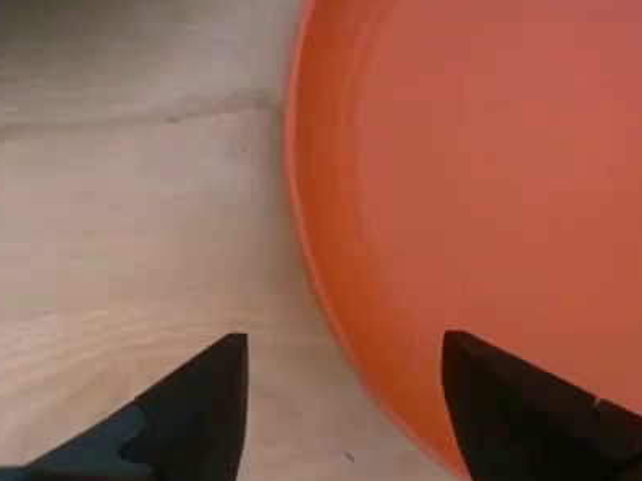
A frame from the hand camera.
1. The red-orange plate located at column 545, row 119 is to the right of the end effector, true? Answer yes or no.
Yes
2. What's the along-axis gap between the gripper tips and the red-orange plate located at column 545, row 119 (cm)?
Approx. 6 centimetres
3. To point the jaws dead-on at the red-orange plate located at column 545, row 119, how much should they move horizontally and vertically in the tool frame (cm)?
6 centimetres to the right, 4 centimetres up
